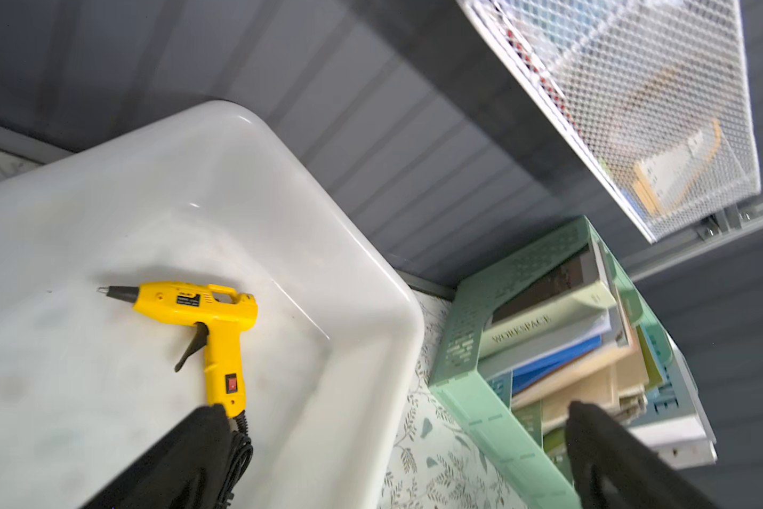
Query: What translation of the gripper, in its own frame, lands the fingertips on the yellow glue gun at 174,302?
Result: left: 193 mm, down: 118 mm, forward: 190 mm
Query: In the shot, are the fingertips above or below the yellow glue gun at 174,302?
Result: below
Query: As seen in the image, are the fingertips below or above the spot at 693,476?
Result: above
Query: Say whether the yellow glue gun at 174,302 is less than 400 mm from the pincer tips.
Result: yes
